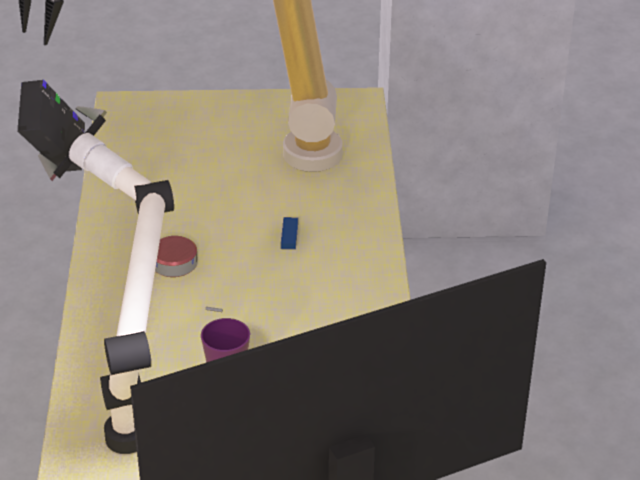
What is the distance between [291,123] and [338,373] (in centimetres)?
105.2

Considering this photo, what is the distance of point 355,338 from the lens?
1839 millimetres

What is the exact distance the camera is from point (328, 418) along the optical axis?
190.5 centimetres

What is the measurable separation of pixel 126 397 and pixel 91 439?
0.142 m

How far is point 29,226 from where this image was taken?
13.727 feet

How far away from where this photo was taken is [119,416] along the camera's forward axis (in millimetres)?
2268

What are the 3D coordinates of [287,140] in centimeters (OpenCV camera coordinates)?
(-6.4, -19.7, 292.0)

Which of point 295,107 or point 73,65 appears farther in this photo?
point 73,65

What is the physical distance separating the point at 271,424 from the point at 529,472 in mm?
1719

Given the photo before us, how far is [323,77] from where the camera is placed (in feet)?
9.233

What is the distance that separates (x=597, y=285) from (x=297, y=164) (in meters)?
1.390

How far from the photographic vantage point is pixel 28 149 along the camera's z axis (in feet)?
14.704

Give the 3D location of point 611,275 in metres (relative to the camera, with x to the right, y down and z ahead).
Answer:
(0.798, 0.097, 4.030)

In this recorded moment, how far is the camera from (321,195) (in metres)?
2.837

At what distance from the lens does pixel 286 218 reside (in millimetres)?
2756

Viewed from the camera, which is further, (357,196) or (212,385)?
(357,196)

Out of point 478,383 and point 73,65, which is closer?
point 478,383

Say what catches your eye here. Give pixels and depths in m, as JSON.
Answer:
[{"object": "box", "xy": [48, 122], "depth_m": 2.465}, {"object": "can", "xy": [176, 256], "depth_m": 2.633}]
